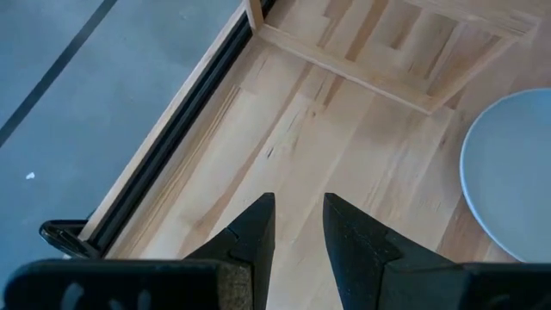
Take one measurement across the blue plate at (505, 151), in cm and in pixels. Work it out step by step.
Real span ≈ 16.1 cm
Opposite edges: (505, 97), (505, 249)
Span in pixels = 249 - 97 = 152 px
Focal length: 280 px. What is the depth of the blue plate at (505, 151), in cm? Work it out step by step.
Distance = focal length · real span / span in pixels = 280 · 16.1 / 152 = 29.7 cm
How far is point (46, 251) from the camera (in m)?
1.202
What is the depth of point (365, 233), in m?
0.072
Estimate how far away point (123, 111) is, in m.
1.341
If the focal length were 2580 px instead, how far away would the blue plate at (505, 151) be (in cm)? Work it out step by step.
Distance = focal length · real span / span in pixels = 2580 · 16.1 / 152 = 273.3 cm
